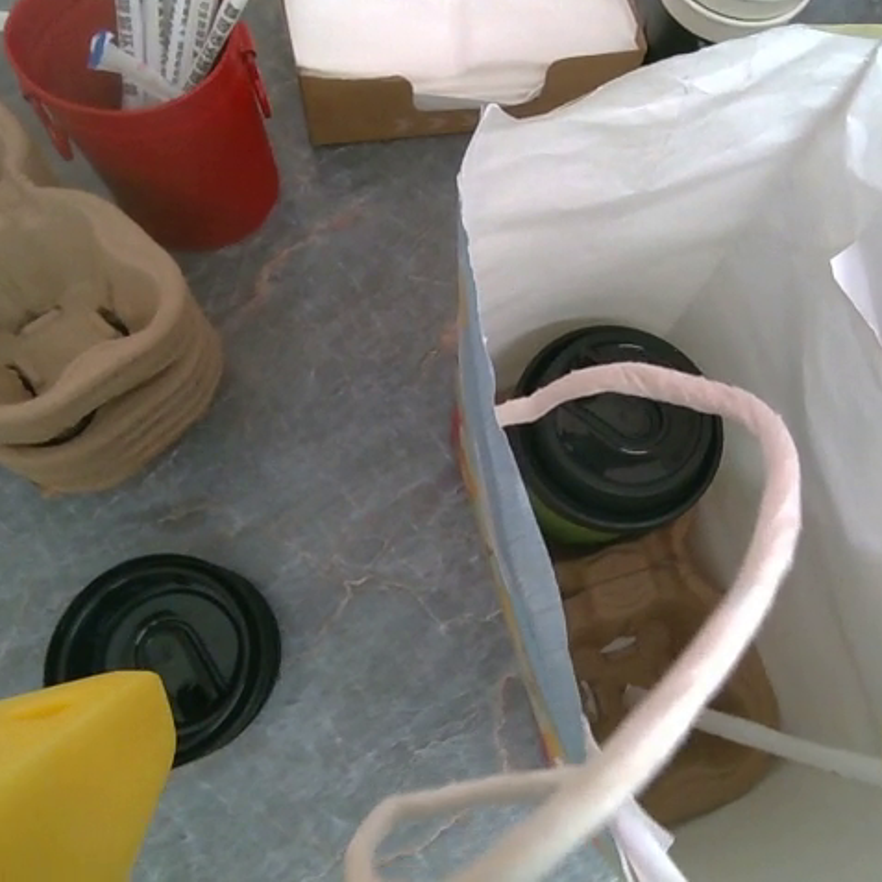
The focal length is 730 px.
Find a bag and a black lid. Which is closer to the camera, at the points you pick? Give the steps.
Bag: at (794, 202), depth ≈ 23.1 cm
Black lid: at (182, 618), depth ≈ 32.7 cm
Depths: 23.1 < 32.7
Answer: bag
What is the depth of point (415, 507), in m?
0.396
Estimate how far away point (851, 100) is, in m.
0.192
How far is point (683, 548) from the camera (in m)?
0.374
